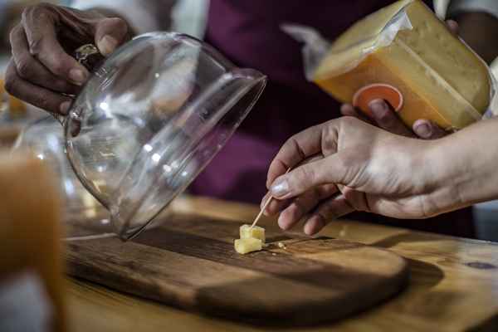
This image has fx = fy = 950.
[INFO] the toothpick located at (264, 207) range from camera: 68.4 cm
